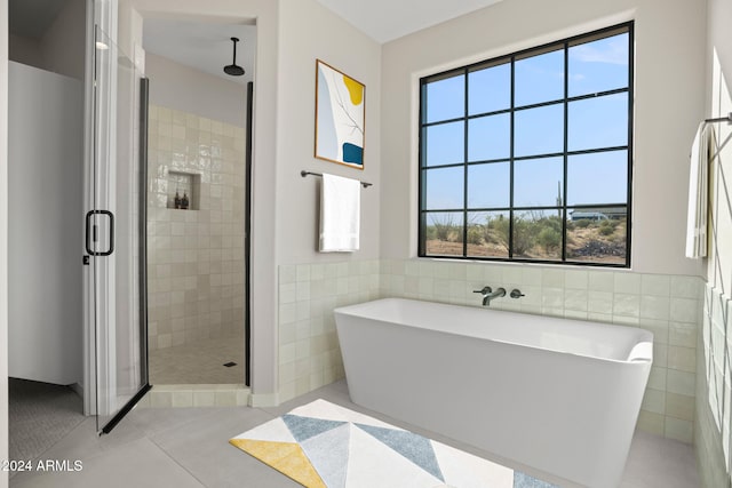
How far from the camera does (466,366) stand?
2.13 meters

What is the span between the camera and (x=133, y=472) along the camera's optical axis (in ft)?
6.02

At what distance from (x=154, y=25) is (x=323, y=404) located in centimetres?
301

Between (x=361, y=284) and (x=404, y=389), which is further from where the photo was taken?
(x=361, y=284)

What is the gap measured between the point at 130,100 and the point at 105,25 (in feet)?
1.30

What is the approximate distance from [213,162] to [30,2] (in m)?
1.68

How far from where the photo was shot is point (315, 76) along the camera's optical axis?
2865mm

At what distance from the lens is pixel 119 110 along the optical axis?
7.65ft

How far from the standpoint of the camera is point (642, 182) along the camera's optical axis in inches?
92.7

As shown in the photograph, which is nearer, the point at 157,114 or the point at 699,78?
the point at 699,78

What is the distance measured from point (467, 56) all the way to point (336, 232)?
162 cm

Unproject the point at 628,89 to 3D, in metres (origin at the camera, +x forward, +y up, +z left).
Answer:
(2.49, 0.93, -1.59)

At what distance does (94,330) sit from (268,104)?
1.66 metres

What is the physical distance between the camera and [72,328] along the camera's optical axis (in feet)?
8.45

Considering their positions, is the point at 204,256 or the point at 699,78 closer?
the point at 699,78

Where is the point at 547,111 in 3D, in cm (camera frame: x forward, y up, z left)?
(281, 91, -124)

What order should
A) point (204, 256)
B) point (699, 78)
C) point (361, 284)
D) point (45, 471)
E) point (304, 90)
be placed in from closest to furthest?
point (45, 471)
point (699, 78)
point (304, 90)
point (361, 284)
point (204, 256)

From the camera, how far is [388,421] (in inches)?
96.6

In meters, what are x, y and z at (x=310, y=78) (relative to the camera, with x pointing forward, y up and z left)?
(2.83, 1.14, 0.38)

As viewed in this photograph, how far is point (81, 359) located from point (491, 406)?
2.46 metres

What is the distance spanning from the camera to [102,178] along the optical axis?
223 cm

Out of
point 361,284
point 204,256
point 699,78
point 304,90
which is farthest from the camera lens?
point 204,256

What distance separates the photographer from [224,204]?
4105 millimetres
